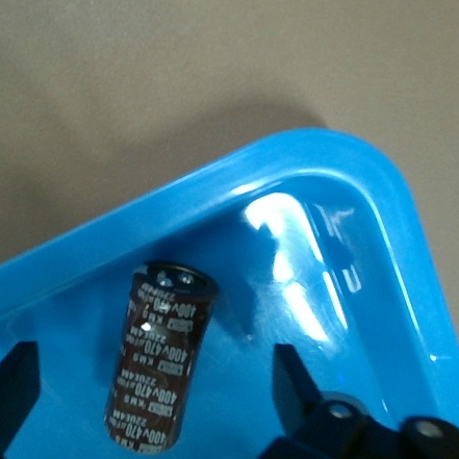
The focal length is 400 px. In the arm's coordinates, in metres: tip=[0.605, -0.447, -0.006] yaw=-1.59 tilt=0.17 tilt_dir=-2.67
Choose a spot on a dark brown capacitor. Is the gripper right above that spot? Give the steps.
Dark brown capacitor: pixel (156, 359)
Going straight down, the gripper lands at: (155, 366)
Offset right in the image ≈ 0.001 m
Offset up in the image ≈ 0.022 m
Image right, in the arm's axes = (cos(yaw), sin(yaw)) = (cos(-1.59), sin(-1.59)) = (-0.019, -1.000)
Image up, in the arm's axes = (-sin(yaw), cos(yaw)) = (1.000, -0.019)
Move = offset right × image right + offset up × image up = 0.001 × (-0.019, -1.000) + 0.022 × (1.000, -0.019) = (0.022, -0.001) m
Target = tip + move = (0.605, -0.447) + (0.022, -0.001) = (0.627, -0.448) m
Distance to move = √(0.022² + (-0.001)²) = 0.022 m
Lined up (within 0.02 m)? 0.022 ≥ 0.02, so no
